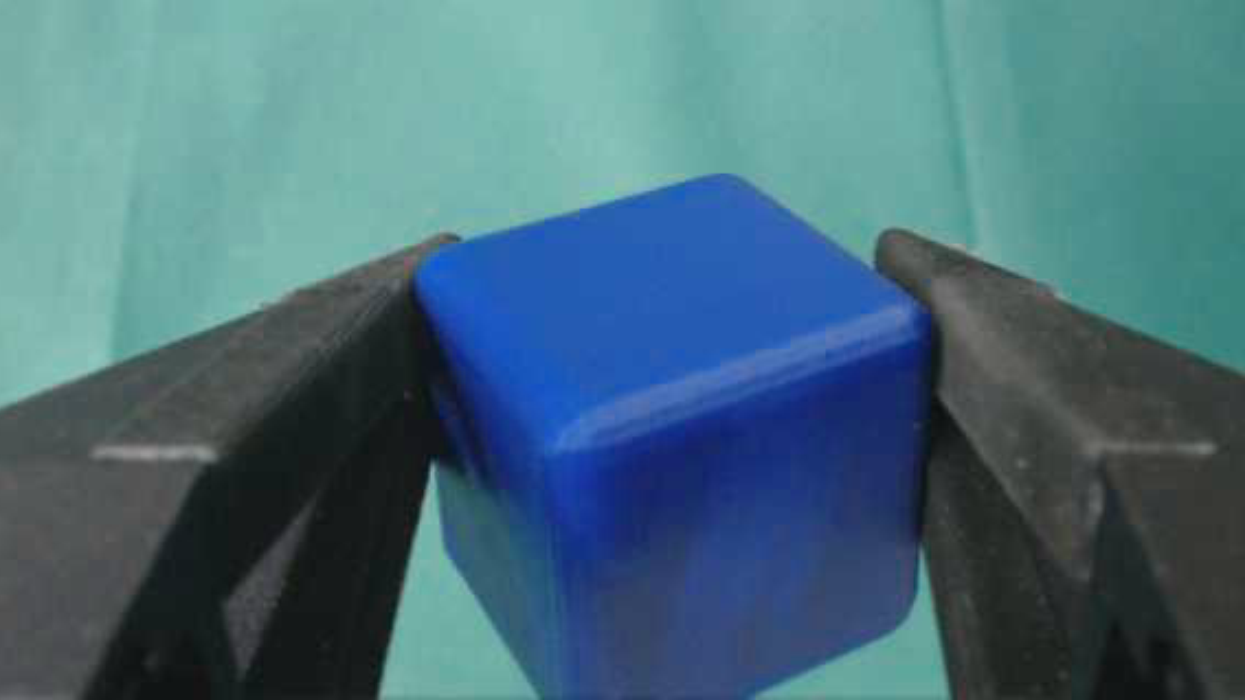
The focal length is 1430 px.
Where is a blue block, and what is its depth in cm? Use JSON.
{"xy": [681, 398], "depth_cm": 11.7}
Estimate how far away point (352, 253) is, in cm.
39.8
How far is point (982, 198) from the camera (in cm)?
43.6
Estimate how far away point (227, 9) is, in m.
0.411
